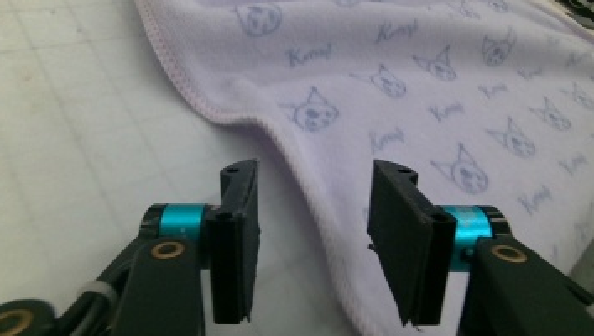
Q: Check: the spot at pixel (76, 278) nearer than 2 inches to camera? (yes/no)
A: no
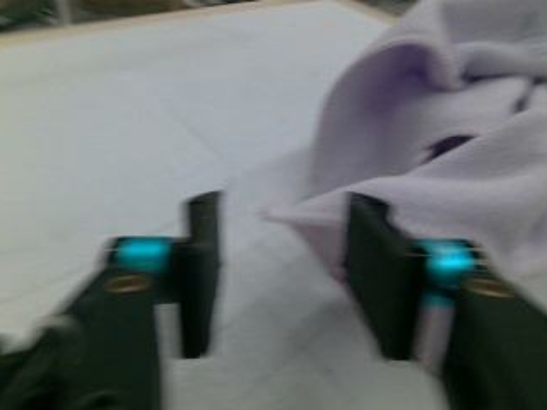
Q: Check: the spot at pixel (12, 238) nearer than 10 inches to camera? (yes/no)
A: yes
